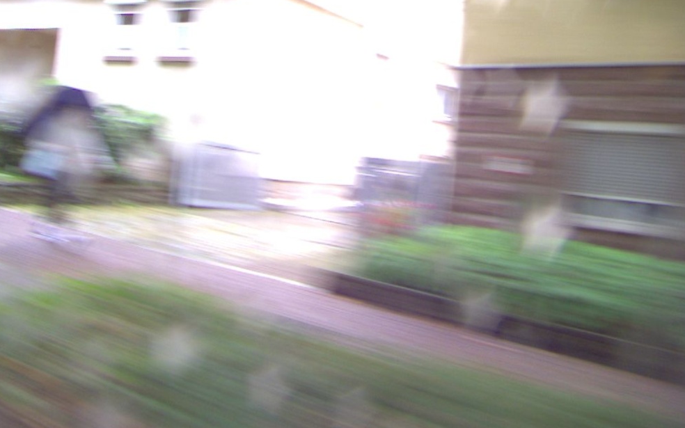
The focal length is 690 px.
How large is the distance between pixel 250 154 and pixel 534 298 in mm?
8278

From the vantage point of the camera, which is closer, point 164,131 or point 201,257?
point 201,257

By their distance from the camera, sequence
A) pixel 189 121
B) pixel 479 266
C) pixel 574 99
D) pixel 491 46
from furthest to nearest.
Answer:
pixel 189 121 → pixel 491 46 → pixel 574 99 → pixel 479 266

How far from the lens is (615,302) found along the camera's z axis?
225 inches

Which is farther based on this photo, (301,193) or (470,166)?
(301,193)

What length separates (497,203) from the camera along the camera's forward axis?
8544 millimetres

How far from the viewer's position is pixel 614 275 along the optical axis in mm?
6198

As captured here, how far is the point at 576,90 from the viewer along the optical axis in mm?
7930

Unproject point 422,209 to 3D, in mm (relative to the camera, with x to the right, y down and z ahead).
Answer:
(1053, -66, 9026)

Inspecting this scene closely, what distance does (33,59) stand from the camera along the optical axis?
17.9 m

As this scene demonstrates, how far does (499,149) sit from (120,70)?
29.7 ft

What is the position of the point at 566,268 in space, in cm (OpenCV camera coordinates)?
(202, 47, 624)

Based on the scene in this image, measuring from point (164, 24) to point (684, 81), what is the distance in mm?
10057

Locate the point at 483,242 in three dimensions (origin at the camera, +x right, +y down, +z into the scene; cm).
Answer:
(156, 30, 761)

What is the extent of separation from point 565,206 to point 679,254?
133cm

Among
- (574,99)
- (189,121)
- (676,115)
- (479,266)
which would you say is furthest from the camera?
(189,121)

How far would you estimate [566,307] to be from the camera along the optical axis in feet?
19.1

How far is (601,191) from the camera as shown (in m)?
7.96

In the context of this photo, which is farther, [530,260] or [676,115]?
[676,115]

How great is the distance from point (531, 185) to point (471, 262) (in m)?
2.18

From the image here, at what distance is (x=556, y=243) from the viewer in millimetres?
6992

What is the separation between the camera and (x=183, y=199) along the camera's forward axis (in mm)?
12429

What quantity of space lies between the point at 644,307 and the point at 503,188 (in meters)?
3.13
